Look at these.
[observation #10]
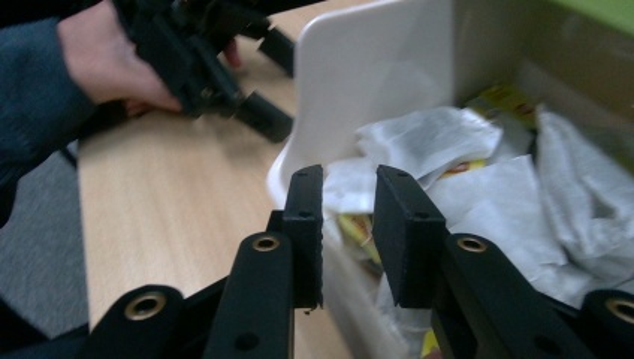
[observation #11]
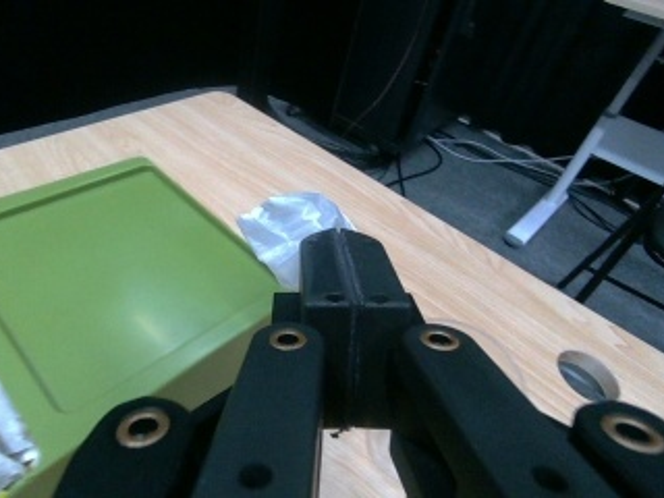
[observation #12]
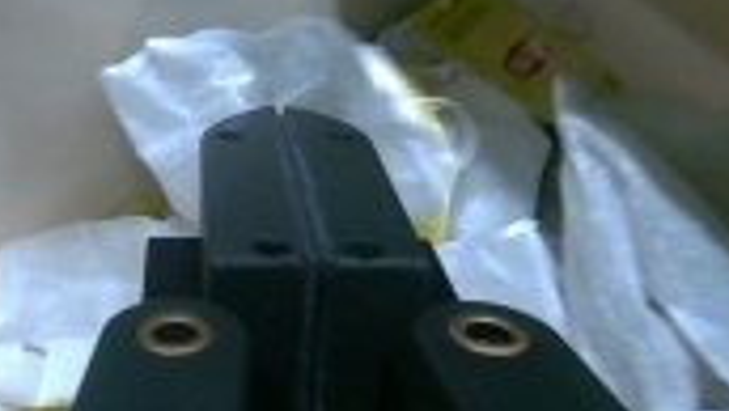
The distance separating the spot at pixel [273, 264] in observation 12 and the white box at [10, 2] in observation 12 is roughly 54 mm.
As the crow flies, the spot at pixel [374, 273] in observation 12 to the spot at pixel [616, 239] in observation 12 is 49 mm.
